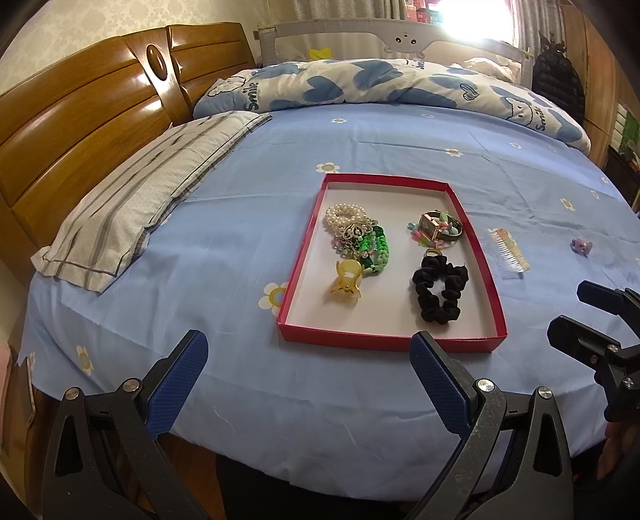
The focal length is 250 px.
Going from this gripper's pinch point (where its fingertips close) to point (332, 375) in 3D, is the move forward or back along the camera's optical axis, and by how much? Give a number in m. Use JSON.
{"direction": "forward", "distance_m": 0.066}

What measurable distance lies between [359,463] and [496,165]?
639mm

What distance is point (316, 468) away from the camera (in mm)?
146

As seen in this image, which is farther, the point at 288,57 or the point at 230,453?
the point at 288,57

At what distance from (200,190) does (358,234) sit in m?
0.35

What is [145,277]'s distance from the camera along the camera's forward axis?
303 millimetres

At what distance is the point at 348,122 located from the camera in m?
0.64

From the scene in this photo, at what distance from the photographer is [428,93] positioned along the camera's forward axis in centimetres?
68.8

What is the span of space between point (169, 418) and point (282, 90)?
3.222ft

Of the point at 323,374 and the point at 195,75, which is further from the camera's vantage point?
the point at 195,75

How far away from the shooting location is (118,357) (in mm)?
216

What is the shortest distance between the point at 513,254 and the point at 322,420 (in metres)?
0.32

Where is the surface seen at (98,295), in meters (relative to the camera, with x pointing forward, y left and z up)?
(0.287, 0.337, -0.050)

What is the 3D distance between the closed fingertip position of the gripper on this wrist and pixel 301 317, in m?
0.11

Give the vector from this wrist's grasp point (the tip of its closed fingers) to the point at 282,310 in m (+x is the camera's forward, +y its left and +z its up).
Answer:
(0.086, 0.023, -0.007)

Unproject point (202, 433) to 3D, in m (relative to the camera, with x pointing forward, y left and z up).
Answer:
(0.168, 0.095, -0.152)

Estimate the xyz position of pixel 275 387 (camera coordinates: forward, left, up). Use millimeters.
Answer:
(194, 29, -107)

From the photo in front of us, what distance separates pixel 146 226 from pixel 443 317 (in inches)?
18.35

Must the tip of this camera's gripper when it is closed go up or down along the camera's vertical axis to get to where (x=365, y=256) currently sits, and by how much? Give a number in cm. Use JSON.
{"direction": "up", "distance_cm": 4.3}

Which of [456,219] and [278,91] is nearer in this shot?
[456,219]

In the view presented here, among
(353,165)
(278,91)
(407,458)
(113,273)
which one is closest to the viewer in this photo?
(407,458)

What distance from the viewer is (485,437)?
4.1 centimetres

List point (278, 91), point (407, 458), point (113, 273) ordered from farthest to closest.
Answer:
point (278, 91), point (113, 273), point (407, 458)

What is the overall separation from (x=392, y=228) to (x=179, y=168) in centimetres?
45.5

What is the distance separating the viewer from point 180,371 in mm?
82

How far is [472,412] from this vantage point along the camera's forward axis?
0.06 metres

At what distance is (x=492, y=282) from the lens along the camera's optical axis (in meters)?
0.21
